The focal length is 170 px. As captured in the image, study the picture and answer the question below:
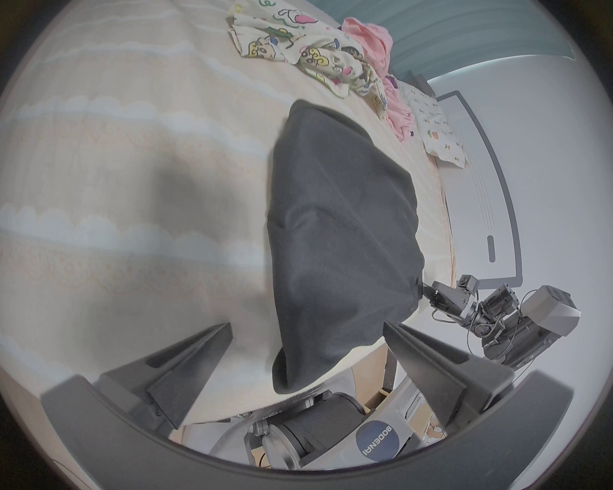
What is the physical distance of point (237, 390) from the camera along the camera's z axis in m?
0.081

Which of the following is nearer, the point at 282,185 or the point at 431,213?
the point at 282,185

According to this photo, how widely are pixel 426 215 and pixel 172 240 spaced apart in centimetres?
61.1

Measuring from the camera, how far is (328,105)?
0.177 meters

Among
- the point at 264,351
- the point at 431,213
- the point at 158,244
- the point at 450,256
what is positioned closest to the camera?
the point at 158,244

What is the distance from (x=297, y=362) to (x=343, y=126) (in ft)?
0.619

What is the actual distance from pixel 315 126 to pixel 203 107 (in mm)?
83

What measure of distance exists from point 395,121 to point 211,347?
557 mm

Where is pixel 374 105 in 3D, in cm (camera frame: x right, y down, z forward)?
(15.0, -30.4, 27.8)

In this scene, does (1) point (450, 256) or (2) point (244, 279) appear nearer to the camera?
(2) point (244, 279)

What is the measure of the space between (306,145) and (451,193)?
1235mm

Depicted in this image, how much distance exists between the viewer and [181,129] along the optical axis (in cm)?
7.6

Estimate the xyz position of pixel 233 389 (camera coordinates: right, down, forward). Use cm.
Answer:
(-4.6, 9.2, 8.0)

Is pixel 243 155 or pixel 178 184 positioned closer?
pixel 178 184

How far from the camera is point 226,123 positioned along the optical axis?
95 millimetres

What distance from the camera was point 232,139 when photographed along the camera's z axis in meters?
0.098

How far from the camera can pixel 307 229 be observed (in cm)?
11.5

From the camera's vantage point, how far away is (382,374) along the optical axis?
1025 mm

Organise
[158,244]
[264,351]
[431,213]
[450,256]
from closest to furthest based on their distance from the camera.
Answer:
[158,244] < [264,351] < [431,213] < [450,256]

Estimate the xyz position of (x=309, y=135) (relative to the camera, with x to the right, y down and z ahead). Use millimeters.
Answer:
(3, -79, 107)

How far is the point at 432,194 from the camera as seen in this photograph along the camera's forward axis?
0.617 m

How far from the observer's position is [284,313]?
10.7 centimetres

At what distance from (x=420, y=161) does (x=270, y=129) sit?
0.700 metres
